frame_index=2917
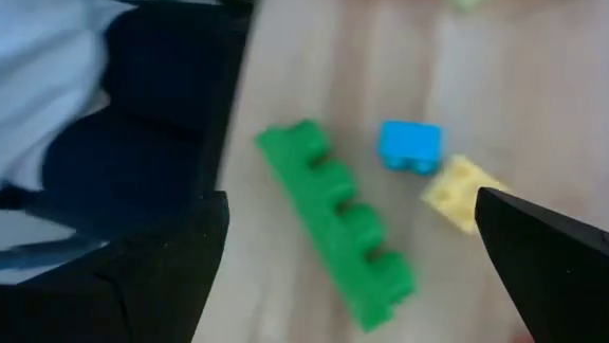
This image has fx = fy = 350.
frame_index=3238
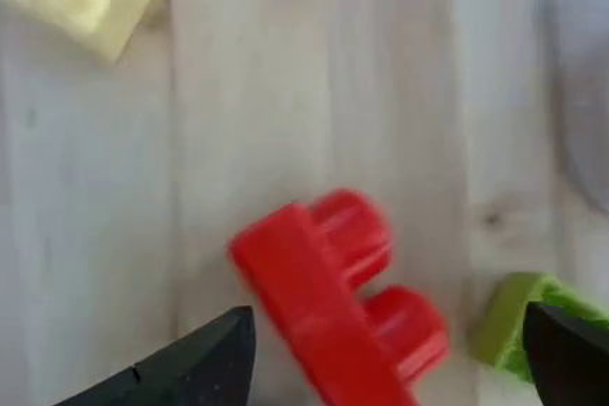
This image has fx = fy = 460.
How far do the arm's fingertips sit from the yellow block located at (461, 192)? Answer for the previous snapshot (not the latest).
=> The distance separating the yellow block located at (461, 192) from the fingertips is 10 cm.
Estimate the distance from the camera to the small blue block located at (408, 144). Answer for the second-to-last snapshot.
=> The camera depth at the small blue block located at (408, 144) is 19 cm.
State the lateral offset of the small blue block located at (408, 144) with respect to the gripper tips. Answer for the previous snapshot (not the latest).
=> The left/right displacement of the small blue block located at (408, 144) relative to the tool tip is 3 cm to the right.
